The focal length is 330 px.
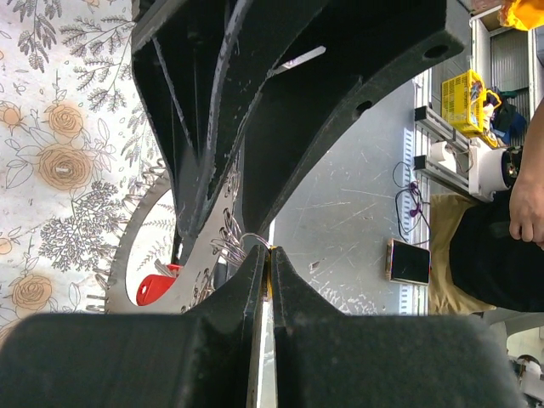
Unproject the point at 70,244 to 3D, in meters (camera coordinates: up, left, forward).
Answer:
(-0.031, 0.178, 0.286)

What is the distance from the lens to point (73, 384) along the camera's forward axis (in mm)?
30

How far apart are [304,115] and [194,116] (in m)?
0.045

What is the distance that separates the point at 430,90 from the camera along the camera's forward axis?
788mm

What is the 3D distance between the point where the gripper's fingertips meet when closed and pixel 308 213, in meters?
0.338

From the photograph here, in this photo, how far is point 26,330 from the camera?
34 mm

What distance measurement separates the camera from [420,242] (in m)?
0.707

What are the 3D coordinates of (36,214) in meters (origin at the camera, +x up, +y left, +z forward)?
(-0.005, 0.197, 0.271)

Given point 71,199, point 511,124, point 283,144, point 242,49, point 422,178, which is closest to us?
point 242,49

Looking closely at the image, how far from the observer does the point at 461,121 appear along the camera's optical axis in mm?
2865

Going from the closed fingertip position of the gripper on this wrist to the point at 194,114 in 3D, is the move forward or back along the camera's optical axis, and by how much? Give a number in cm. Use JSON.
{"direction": "back", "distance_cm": 2.2}

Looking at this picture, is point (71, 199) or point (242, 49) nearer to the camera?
point (242, 49)

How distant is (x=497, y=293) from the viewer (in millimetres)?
856

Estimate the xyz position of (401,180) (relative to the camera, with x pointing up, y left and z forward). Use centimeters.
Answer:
(5.6, -25.9, 66.9)

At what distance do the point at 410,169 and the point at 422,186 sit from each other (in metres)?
0.059

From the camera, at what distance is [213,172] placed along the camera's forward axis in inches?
4.84

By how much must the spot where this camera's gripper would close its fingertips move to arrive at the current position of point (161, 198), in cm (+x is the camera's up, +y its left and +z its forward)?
(2.9, 11.1, 18.8)

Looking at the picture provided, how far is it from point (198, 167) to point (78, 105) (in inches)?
9.27

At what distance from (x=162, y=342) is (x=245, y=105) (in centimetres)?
8.9

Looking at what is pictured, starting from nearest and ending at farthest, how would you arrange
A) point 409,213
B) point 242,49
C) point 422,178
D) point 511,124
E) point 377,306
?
point 242,49
point 377,306
point 409,213
point 422,178
point 511,124

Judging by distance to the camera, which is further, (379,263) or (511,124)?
(511,124)

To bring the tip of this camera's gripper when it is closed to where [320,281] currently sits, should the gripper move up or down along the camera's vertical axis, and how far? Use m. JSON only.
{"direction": "down", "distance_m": 0.090}

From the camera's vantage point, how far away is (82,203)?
29.4 cm

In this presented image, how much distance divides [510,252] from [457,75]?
3156mm

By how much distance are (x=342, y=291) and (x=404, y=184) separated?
28.4 centimetres

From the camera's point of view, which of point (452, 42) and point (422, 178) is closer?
point (452, 42)

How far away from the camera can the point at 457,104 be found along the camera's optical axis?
2918 millimetres
